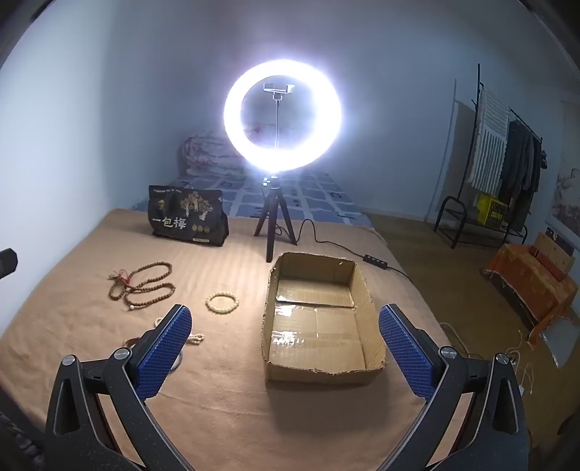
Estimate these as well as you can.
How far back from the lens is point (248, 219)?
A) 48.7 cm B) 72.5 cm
B
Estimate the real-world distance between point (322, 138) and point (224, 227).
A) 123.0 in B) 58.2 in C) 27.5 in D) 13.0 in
D
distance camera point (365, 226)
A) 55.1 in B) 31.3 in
B
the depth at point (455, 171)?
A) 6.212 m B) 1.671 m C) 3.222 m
B
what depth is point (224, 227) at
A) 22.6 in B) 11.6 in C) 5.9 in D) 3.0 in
A
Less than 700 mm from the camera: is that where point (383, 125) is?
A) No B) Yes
A
